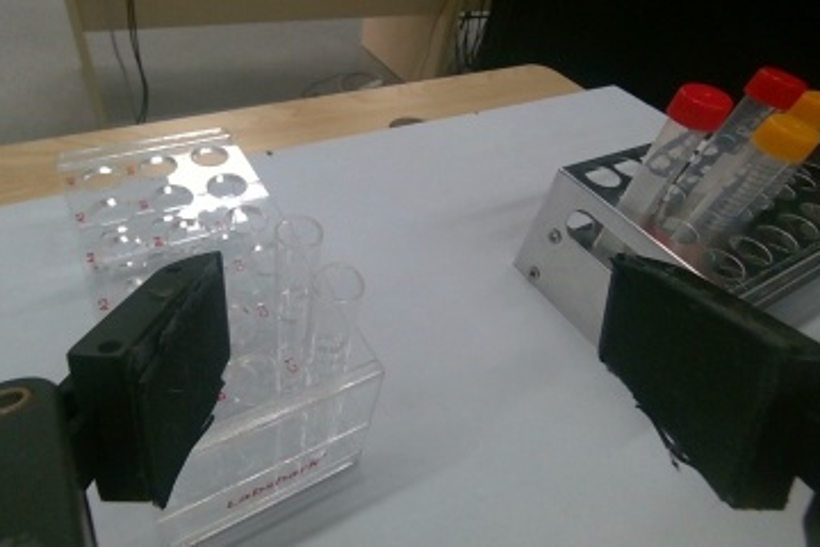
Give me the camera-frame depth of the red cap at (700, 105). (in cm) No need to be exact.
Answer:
Roughly 20 centimeters from the viewpoint.
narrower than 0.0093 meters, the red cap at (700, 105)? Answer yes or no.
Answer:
no
